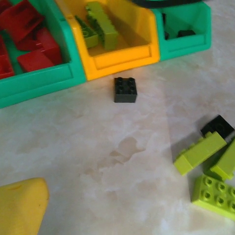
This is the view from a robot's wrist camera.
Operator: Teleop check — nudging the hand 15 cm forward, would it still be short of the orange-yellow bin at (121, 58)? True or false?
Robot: true
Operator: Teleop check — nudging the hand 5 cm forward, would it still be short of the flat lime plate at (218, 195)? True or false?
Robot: true
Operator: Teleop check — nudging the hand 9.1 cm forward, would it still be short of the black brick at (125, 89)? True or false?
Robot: true
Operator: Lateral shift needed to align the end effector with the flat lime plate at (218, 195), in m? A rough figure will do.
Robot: 0.08 m to the right or so.
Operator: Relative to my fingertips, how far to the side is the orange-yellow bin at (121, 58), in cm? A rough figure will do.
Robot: Approximately 3 cm to the left.
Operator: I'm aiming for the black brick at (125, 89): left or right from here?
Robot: Left, I think.
